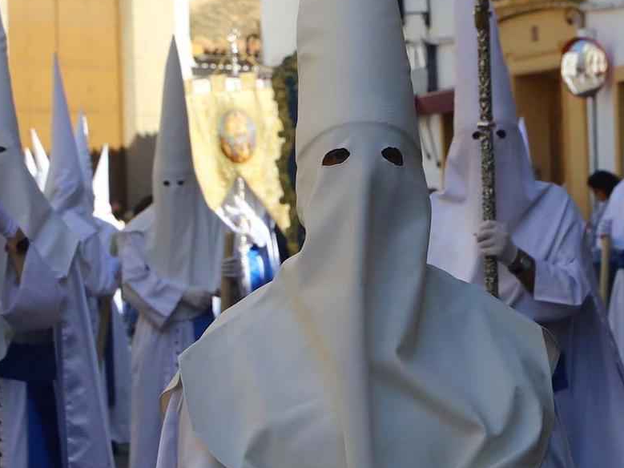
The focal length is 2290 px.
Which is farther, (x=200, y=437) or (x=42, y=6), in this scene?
(x=42, y=6)

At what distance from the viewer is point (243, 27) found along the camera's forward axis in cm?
4075

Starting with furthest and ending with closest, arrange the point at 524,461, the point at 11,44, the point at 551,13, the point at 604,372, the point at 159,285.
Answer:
the point at 11,44 → the point at 551,13 → the point at 159,285 → the point at 604,372 → the point at 524,461

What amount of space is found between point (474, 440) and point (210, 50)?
35.1 meters

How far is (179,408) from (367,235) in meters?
0.52

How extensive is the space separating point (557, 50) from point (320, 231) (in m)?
24.3

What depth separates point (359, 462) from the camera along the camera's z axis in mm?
4044

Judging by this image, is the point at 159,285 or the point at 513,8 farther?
the point at 513,8

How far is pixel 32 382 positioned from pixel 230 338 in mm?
4446

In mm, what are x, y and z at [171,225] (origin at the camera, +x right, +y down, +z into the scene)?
(-815, -50, 13454)

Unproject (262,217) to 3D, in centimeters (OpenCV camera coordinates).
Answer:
(-37, -12, 1720)

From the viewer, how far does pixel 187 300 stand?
13.3m

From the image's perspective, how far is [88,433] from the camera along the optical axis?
8.77m

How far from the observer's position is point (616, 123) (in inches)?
1046

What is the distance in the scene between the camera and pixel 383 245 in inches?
164

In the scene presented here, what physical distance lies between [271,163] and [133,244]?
21815mm

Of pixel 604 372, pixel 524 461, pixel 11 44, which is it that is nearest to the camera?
pixel 524 461

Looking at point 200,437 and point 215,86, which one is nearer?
point 200,437

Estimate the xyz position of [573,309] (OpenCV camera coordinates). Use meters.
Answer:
(0.97, 0.28, 8.46)

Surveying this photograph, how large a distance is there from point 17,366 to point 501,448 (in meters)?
4.72

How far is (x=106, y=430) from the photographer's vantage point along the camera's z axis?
885 centimetres

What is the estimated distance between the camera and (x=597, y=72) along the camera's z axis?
1046 inches

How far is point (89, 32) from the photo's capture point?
114 feet
